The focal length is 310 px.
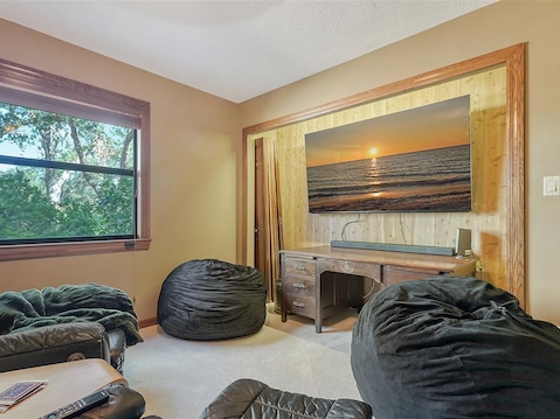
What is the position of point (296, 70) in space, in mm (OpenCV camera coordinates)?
(161, -1404, 3112)

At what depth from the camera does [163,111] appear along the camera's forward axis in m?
3.20

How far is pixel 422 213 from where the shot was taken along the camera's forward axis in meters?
2.78

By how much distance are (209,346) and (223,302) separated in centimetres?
36

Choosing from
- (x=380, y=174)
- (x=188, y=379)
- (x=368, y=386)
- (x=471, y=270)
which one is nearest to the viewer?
(x=368, y=386)

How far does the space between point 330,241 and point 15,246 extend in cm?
288

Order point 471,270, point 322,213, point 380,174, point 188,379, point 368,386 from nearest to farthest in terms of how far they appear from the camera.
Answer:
point 368,386 < point 188,379 < point 471,270 < point 380,174 < point 322,213

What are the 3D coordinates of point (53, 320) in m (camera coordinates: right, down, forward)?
(-1.25, 0.61, 1.66)

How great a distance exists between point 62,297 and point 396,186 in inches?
108

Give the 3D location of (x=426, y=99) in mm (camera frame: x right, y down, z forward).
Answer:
(1335, -1009, 2861)

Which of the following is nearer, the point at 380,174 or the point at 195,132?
the point at 380,174

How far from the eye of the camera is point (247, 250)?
395cm

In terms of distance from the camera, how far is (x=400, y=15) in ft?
7.42

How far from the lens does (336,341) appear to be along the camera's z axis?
8.84 feet

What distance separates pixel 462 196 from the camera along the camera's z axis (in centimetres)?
244

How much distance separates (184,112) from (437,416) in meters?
3.33

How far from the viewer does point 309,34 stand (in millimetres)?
2471

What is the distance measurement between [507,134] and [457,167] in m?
0.38

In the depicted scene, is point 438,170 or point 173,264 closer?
point 438,170

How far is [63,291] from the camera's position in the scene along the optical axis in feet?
6.77

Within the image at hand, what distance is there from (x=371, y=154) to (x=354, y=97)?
552mm

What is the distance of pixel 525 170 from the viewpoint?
208 centimetres

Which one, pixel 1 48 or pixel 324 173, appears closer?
pixel 1 48
